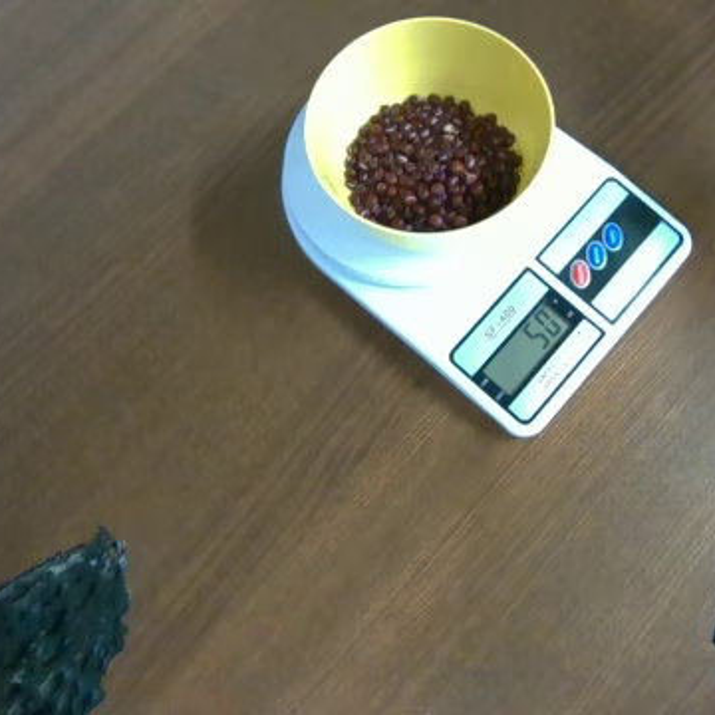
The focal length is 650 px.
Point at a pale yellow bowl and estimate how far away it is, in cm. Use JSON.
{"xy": [426, 56], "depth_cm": 33.8}
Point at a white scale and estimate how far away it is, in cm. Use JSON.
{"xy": [515, 314], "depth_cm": 34.7}
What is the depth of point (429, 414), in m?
0.356
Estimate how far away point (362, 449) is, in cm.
35.2
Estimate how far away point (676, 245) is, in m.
0.359
